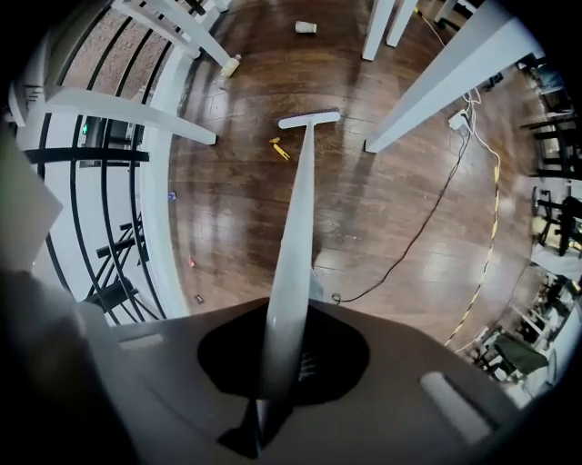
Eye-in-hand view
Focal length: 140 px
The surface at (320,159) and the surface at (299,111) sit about 9 inches from each other.
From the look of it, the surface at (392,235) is 21 inches from the camera.
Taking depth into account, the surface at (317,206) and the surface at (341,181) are 6 inches apart.
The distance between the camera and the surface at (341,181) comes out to 20 inches.
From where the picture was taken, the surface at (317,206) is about 22 inches away.
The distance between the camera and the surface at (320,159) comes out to 20 inches.
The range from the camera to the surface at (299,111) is 19 inches.
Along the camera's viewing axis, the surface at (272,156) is 22 inches out.
